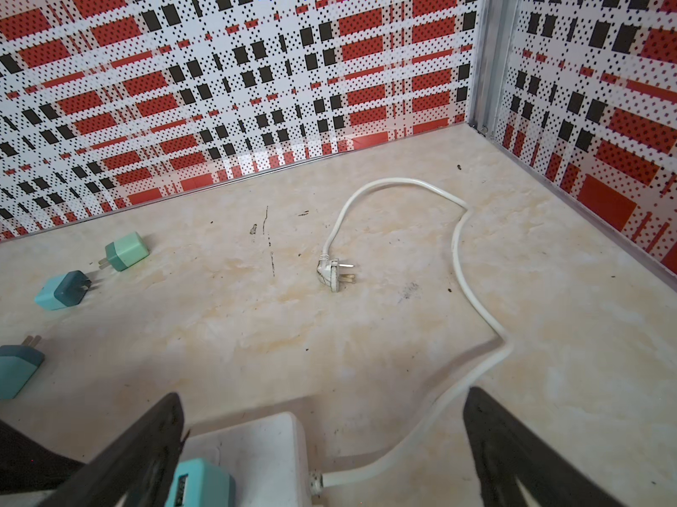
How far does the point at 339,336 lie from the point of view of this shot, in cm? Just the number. 26.8
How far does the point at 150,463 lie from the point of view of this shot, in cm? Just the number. 7.6
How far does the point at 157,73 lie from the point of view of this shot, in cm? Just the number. 43.6
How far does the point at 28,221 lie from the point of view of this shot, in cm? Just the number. 54.9
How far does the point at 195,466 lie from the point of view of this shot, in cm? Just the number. 14.4
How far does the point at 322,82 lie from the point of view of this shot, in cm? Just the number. 48.9
